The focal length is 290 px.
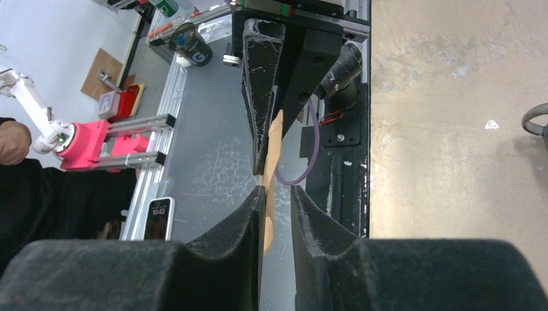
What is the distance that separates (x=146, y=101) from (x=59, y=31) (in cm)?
81.1

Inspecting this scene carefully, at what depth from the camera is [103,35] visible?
100.49 inches

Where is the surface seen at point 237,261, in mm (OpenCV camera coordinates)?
(-8, 25, 66)

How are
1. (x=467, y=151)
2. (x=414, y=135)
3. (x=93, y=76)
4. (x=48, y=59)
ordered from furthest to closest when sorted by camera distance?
(x=93, y=76) > (x=48, y=59) > (x=414, y=135) > (x=467, y=151)

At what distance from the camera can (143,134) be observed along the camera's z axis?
83.1 centimetres

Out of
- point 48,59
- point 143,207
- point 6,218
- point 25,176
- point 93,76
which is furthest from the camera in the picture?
point 93,76

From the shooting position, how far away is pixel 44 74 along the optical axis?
7.011ft

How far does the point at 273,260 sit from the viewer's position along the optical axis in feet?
1.639

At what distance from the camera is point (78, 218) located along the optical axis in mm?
891

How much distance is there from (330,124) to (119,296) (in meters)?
0.533

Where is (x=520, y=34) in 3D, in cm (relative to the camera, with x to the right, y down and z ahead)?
(39.8, -19.5, 44.7)

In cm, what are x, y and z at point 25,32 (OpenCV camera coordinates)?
(-176.4, -87.3, 205.7)

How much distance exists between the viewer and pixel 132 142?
0.824 m

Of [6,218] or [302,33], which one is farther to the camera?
[6,218]

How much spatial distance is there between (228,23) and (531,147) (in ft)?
2.458

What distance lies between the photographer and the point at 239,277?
6.9 cm

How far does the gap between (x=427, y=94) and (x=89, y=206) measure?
3.277 ft

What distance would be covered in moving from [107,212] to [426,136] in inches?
38.33

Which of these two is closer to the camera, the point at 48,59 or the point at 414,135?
the point at 414,135

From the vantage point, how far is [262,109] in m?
0.195

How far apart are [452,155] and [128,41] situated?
121.80 inches

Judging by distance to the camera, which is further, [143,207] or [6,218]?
[6,218]

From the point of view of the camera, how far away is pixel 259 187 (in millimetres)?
136
